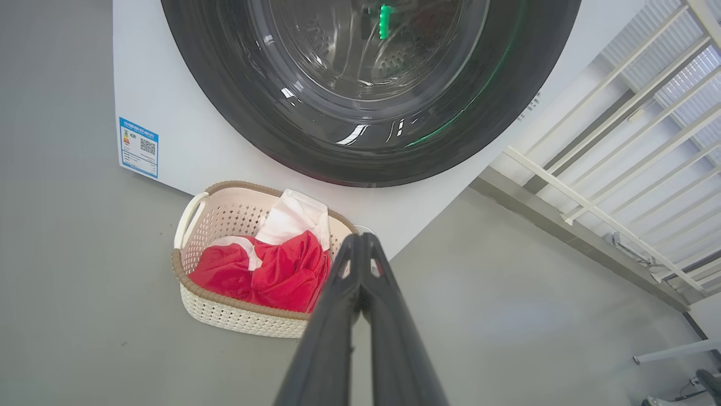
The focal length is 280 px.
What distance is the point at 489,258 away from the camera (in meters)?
0.977

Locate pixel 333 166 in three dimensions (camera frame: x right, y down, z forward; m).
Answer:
(-0.040, -0.046, 0.426)

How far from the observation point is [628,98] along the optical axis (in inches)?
47.04

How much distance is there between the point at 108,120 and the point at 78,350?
48.3 cm

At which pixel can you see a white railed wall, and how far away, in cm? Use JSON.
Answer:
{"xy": [631, 170], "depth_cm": 132.6}

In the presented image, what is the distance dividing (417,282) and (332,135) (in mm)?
480

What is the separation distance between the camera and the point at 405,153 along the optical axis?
0.411m

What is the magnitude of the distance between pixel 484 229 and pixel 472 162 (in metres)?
0.767

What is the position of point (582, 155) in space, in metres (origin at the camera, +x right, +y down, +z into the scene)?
(1.146, -0.207, 1.372)

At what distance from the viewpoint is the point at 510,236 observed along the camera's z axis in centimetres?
118.3

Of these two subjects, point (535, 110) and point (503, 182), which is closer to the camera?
point (535, 110)

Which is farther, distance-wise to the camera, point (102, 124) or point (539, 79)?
point (102, 124)

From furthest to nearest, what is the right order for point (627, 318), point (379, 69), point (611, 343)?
point (627, 318), point (611, 343), point (379, 69)

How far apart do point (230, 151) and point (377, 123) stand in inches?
10.08

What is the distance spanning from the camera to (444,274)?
2.609 feet

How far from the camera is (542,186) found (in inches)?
60.84

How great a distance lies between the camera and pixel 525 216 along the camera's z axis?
1432 millimetres

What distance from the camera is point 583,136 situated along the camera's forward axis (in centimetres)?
132.8
